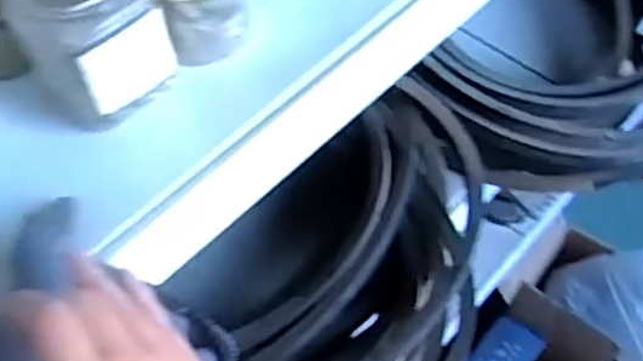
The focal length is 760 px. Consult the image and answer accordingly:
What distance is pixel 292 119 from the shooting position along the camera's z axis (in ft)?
1.578

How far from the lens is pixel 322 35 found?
503 mm

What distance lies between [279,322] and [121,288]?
242mm

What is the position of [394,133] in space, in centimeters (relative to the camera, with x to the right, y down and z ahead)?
(6.9, -4.4, 70.6)

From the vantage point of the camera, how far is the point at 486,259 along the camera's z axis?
3.823ft

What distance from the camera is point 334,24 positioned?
0.504 m

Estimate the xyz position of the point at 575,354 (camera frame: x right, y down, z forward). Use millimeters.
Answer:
(428, 293, 1244)

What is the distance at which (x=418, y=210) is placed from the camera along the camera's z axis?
68.7 centimetres

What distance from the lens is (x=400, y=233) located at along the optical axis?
0.676 metres

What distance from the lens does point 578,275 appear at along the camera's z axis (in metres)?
1.313

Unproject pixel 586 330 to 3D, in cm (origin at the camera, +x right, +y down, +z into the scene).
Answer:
(44.6, 25.2, 124.1)

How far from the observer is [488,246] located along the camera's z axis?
1163 mm

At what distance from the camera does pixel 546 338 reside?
120.5 centimetres
